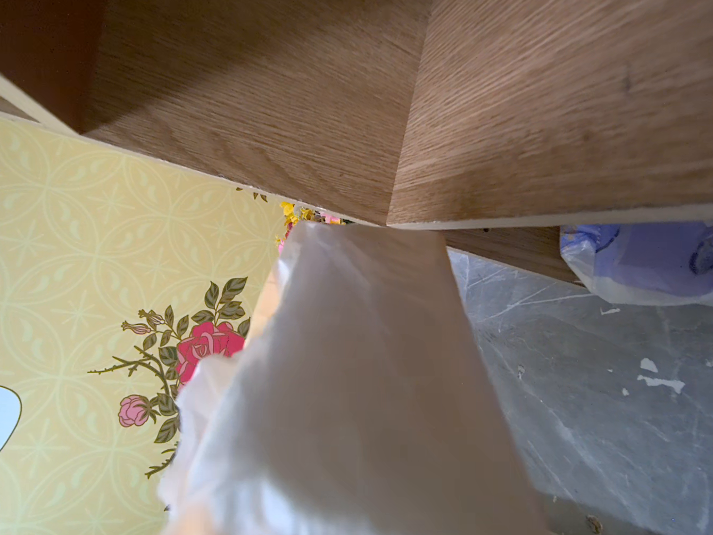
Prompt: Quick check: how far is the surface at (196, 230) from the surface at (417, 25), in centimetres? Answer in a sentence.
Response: The real-world distance between the surface at (196, 230) and the surface at (417, 25) is approximately 59.5 centimetres.

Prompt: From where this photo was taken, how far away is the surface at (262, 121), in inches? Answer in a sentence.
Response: The surface at (262, 121) sits 6.7 inches from the camera.

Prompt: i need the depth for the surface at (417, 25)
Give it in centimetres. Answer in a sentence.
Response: The z-distance from the camera to the surface at (417, 25) is 20.2 centimetres.

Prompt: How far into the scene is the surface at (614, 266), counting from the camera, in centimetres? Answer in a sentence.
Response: The range from the camera to the surface at (614, 266) is 18.7 centimetres.

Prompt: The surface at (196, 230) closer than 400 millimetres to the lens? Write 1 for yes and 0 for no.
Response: 0

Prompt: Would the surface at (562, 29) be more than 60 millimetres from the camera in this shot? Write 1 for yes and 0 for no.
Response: 1

